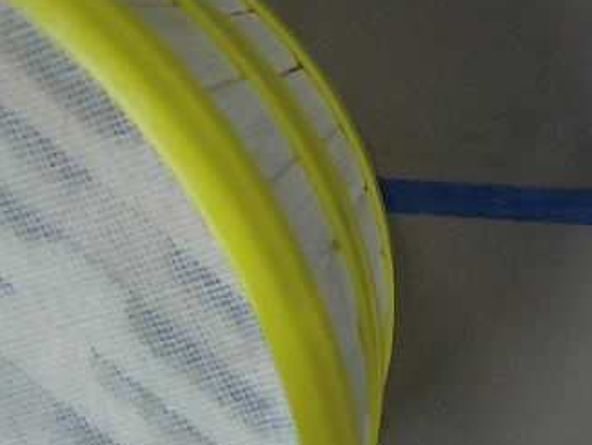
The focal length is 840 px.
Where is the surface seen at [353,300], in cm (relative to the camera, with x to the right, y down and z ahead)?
(1.0, 1.4, 15.5)

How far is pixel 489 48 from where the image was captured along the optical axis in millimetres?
230

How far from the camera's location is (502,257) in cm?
24.2

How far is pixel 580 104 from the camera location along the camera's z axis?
0.751 ft

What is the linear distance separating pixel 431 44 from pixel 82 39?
0.134 metres

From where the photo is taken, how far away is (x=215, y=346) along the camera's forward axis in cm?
16.5

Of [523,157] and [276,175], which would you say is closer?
[276,175]

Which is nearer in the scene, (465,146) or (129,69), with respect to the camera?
(129,69)

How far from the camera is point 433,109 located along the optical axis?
236mm

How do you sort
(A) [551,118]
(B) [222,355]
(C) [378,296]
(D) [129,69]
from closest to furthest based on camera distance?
(D) [129,69] → (B) [222,355] → (C) [378,296] → (A) [551,118]

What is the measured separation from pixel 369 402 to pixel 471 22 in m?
0.112

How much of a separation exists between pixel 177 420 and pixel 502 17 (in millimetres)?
136

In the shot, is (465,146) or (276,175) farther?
(465,146)

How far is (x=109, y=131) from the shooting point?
158 millimetres

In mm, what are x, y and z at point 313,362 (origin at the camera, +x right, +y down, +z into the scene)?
(3, 21, 125)

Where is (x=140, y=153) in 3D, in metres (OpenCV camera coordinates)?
(-0.027, -0.012, 0.158)

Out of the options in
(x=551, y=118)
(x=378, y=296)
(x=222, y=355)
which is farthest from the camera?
(x=551, y=118)

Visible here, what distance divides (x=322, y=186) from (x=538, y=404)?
132 mm

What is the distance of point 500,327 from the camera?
247 mm

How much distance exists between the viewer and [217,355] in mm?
165

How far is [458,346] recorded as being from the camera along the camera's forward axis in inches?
9.86

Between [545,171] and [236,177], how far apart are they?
138 millimetres

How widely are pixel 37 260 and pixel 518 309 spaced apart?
13.9 cm
